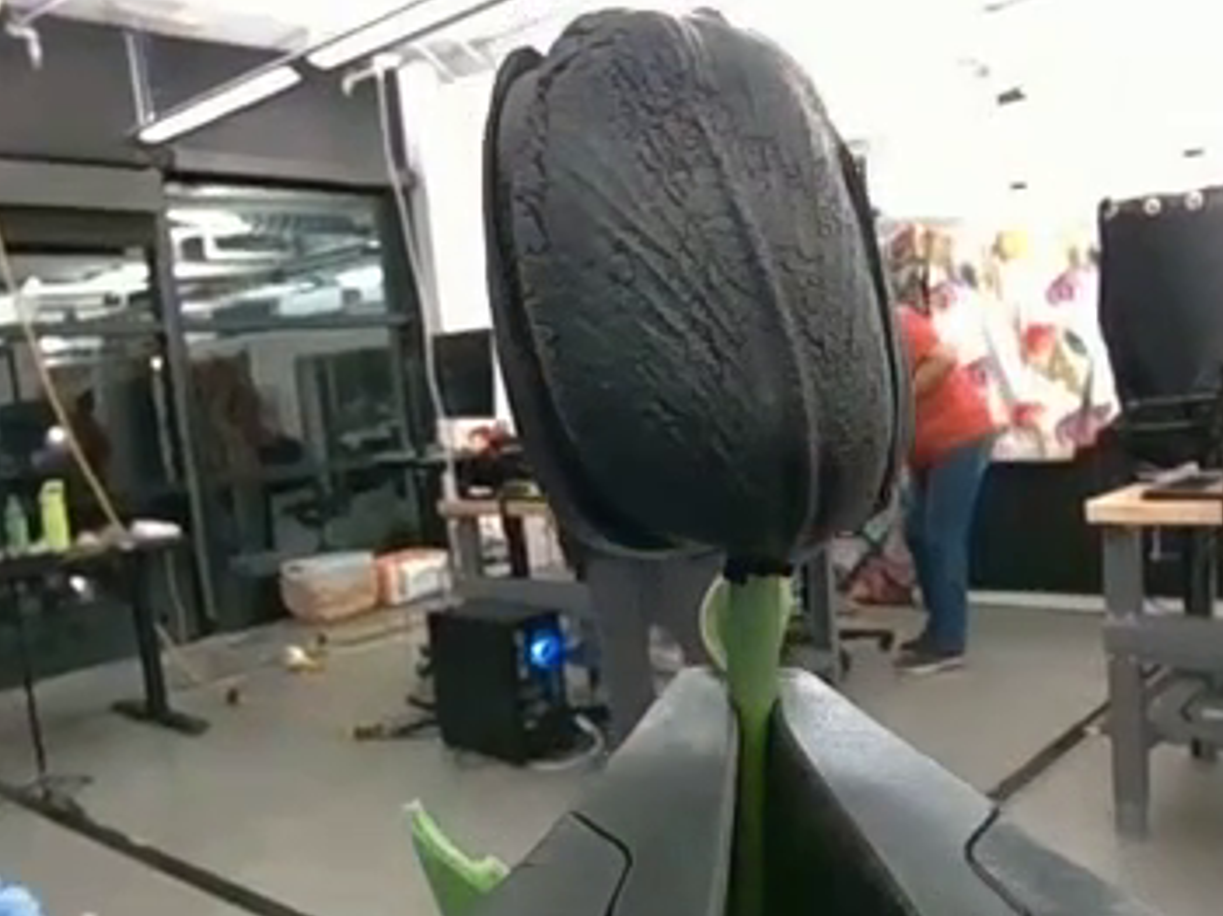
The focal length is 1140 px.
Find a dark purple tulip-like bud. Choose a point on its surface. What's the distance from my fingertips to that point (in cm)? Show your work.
Where the fingertips would meet: at (769, 725), depth ~ 10.9 cm
Dark purple tulip-like bud: at (697, 249), depth ~ 8.9 cm
Ahead = object depth - fingertip depth = 8.9 - 10.9 = -2.0 cm
Right of the fingertips ~ -0.8 cm
Down from the fingertips ~ -4.1 cm
Total distance = sqrt(ahead**2 + right**2 + down**2) = sqrt((-2.0)**2 + (-0.8)**2 + (-4.1)**2) = 4.6 cm
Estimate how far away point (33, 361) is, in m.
4.641
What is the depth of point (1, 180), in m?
4.559
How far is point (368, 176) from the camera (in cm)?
564.7
